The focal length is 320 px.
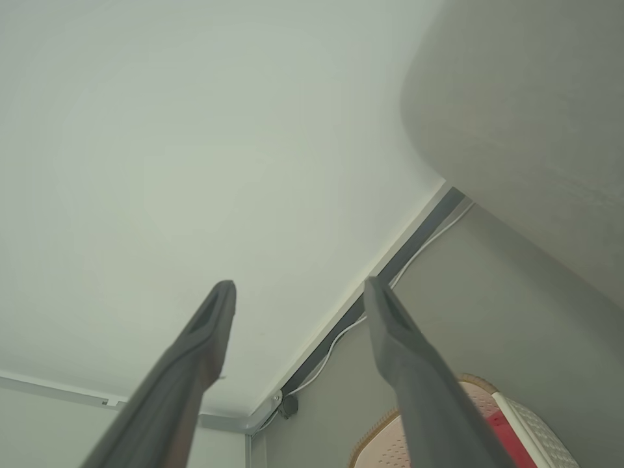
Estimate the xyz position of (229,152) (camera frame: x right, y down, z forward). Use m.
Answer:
(-0.153, -0.149, 0.594)

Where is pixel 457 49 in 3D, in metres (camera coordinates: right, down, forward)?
(0.143, -0.182, 0.336)

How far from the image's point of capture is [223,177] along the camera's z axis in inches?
24.17

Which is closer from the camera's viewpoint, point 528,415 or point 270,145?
point 528,415

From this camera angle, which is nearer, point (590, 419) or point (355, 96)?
point (590, 419)

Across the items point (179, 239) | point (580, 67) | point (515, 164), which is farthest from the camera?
point (179, 239)

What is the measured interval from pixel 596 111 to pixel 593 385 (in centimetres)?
39.4

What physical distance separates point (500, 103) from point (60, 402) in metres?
1.084

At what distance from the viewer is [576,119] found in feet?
0.667

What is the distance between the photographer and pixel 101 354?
767mm

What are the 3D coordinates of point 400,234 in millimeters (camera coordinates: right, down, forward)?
(203, 2, 758)

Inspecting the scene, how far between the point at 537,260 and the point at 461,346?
0.195m

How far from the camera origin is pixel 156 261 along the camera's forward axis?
0.674m

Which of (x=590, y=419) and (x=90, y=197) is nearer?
(x=590, y=419)

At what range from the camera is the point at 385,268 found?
79.1 cm

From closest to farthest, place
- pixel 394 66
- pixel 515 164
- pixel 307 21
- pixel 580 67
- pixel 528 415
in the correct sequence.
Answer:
pixel 580 67, pixel 515 164, pixel 528 415, pixel 307 21, pixel 394 66

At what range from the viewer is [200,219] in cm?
64.6

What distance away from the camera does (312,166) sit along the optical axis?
2.095 ft

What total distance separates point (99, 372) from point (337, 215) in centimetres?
75.0

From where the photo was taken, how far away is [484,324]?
567 mm

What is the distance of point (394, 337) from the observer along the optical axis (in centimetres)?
8.2

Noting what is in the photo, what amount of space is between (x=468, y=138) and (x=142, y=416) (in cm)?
32.3

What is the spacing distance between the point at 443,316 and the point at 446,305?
23 millimetres
